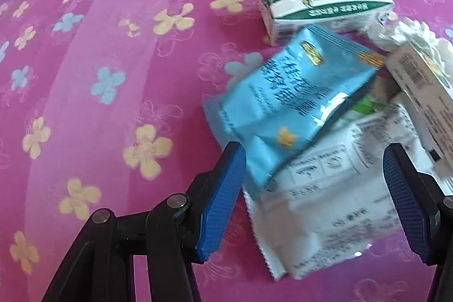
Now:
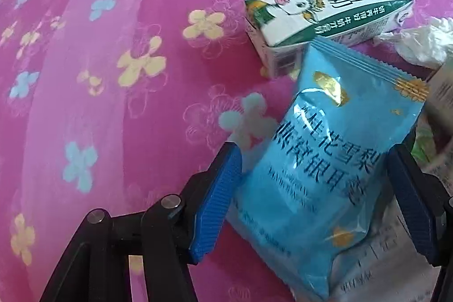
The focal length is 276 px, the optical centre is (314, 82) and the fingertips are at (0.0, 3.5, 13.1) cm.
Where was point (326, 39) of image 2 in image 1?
[317, 23]
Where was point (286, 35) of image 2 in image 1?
[287, 12]
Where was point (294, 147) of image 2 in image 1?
[273, 77]
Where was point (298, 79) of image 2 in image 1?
[288, 41]
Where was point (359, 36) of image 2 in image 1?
[345, 25]
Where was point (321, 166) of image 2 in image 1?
[288, 96]
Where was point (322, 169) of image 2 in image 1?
[289, 97]
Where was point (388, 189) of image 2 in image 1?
[336, 119]
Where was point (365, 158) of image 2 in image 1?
[320, 92]
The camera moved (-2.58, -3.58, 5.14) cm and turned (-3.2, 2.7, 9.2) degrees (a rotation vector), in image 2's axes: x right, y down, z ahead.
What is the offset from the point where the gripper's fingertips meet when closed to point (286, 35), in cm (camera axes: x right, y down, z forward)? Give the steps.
Same point in image 1: (287, 12)
Lens distortion: small
Without the rotation = (287, 12) rotated by (3.2, -2.7, -9.2) degrees = (261, 1)
Parallax in y = 1 - 35 = -34 px
Pixels from centre = 1 - 82 = -81 px
Depth = (focal length × move down - pixels from centre × move ahead) / parallax = (276 × (-3.58) - (-81) × 5.14) / (-34) = (-988.08 - (-416.34)) / (-34) = -571.74 / (-34) = 16.8 cm
Right of the camera = (x - centre x) × depth / focal length = (286 - 314) × 16.8 / 276 = -1.7 cm
Down from the camera = (y - centre y) × depth / focal length = (35 - 82) × 16.8 / 276 = -2.9 cm
From the fingertips = (right, down, depth) - fingertips = (-1.7, -2.9, 16.8) - (0.0, 3.5, 13.1) = (-1.7, -6.4, 3.7) cm
Between the fingers? no
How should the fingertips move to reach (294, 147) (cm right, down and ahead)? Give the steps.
Same point in image 1: (273, 77)
Lens distortion: small
Without the rotation = (273, 77) rotated by (3.2, -2.7, -9.2) degrees = (258, 69)
Parallax in y = 69 - 147 = -78 px
Pixels from centre = 69 - 82 = -13 px
Depth = (focal length × move down - pixels from centre × move ahead) / parallax = (276 × (-3.58) - (-13) × 5.14) / (-78) = (-988.08 - (-66.82)) / (-78) = -921.26 / (-78) = 11.8 cm
Right of the camera = (x - centre x) × depth / focal length = (294 - 314) × 11.8 / 276 = -0.9 cm
Down from the camera = (y - centre y) × depth / focal length = (147 - 82) × 11.8 / 276 = 2.8 cm
From the fingertips = (right, down, depth) - fingertips = (-0.9, 2.8, 11.8) - (0.0, 3.5, 13.1) = (-0.9, -0.7, -1.3) cm
Between the fingers? yes
